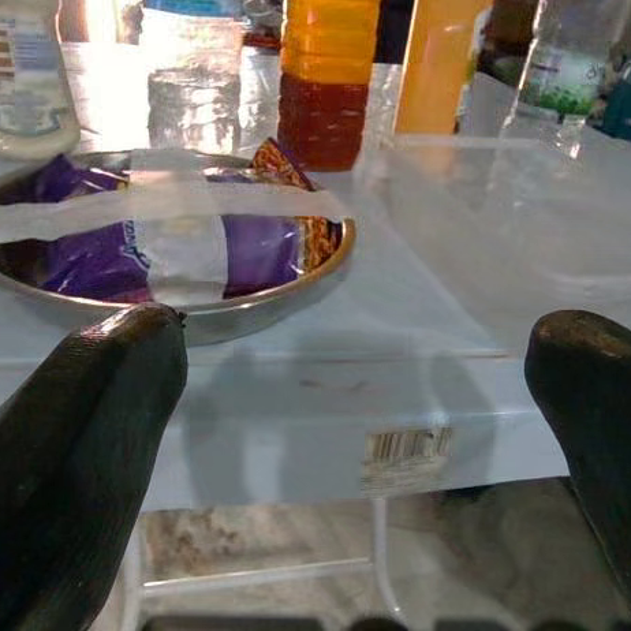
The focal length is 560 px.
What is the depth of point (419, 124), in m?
0.448
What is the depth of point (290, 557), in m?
0.905
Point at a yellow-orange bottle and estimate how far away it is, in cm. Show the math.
Pixel: (331, 10)
Edge pixels: (282, 69), (371, 74)
Apparent size = √((371 - 282)² + (74 - 69)²) = 89 px
Real size ≈ 6.1 cm
Distance from the camera = focal length × real size / apparent size = 560 × 6.1 / 89 = 38.4 cm
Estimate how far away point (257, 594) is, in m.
0.852
